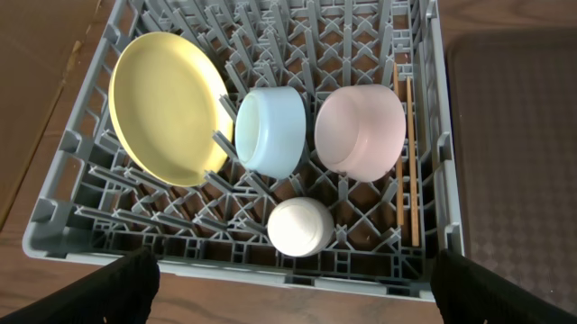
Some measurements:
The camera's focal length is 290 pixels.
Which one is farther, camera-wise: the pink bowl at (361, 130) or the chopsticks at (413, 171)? Of the pair the pink bowl at (361, 130) and the chopsticks at (413, 171), the one farther out is the chopsticks.
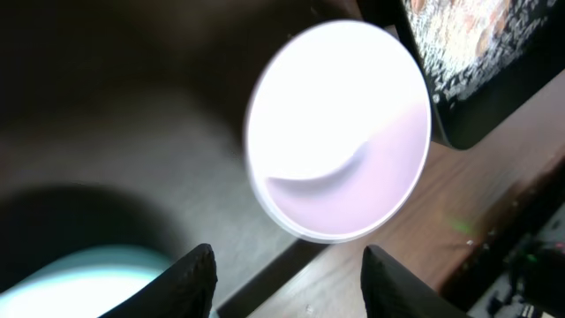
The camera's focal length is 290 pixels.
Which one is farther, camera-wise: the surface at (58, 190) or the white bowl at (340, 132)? Of the pair the surface at (58, 190) and the white bowl at (340, 132), the one farther out is the white bowl at (340, 132).
